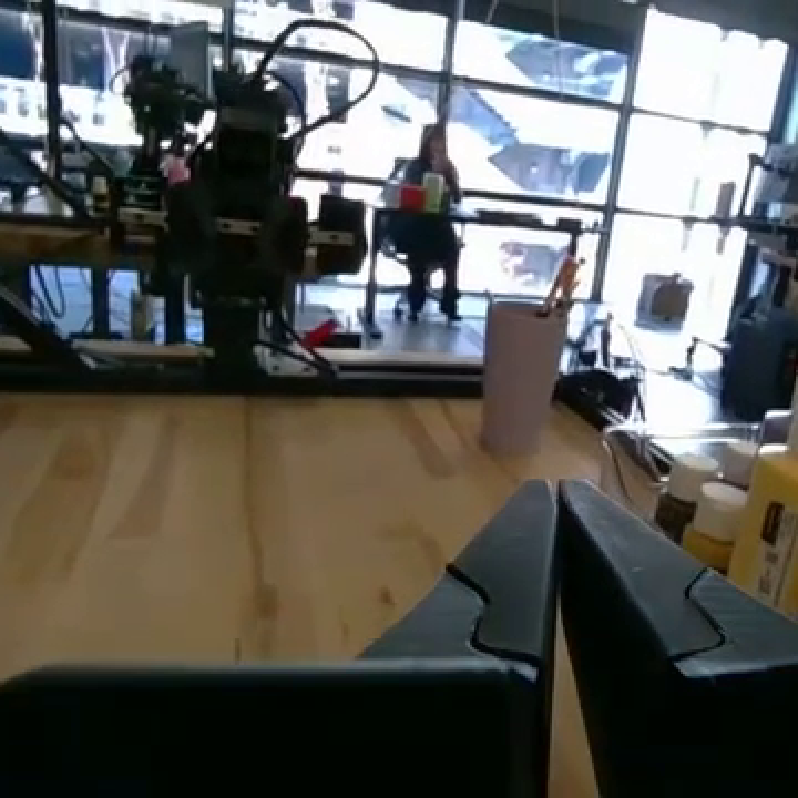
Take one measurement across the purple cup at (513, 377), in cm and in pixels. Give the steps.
Real span ≈ 6.4 cm
Edges: (485, 375), (555, 380)
Span in the image = √((555 - 485)² + (380 - 375)²) = 70 px
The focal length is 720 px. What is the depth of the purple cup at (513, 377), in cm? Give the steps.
Depth = focal length · real span / span in the image = 720 · 6.4 / 70 = 65.8 cm
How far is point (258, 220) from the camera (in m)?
0.548
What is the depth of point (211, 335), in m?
0.709
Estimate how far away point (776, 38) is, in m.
4.819
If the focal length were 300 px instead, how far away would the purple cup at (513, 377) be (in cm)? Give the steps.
Depth = focal length · real span / span in the image = 300 · 6.4 / 70 = 27.4 cm
